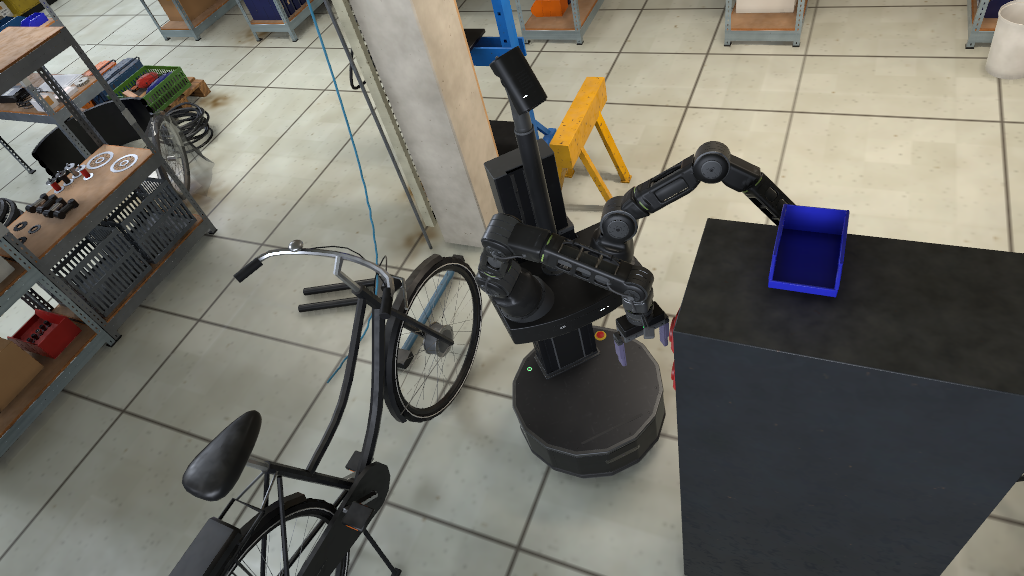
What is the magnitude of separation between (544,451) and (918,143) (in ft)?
8.439

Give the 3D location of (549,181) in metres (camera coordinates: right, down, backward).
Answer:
(0.113, -0.320, -1.965)

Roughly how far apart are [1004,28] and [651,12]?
2208mm

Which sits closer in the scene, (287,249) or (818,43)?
(287,249)

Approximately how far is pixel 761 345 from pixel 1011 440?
434 mm

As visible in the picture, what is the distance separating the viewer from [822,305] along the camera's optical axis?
1.216 metres

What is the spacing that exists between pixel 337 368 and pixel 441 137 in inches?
47.99

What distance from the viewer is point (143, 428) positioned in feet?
10.536

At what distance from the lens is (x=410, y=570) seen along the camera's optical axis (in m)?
2.470

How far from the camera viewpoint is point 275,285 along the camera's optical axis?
3.708 metres

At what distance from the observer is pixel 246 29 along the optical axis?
6.235 m

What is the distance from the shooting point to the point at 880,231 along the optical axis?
10.048ft

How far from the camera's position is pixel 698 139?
3776 mm

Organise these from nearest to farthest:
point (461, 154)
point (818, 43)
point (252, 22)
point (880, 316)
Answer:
1. point (880, 316)
2. point (461, 154)
3. point (818, 43)
4. point (252, 22)

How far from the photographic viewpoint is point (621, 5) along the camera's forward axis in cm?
501.2

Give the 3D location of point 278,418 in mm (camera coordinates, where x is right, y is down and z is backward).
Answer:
(-1097, 613, -3078)

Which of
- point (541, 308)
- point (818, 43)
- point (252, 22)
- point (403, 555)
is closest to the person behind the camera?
point (541, 308)

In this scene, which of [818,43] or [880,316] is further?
[818,43]

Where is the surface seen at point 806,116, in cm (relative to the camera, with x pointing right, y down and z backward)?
(166.9, -97.2, -371.1)

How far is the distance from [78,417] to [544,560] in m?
2.549

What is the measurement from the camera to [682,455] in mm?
1608

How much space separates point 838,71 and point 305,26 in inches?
177.30

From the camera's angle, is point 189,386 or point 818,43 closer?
point 189,386
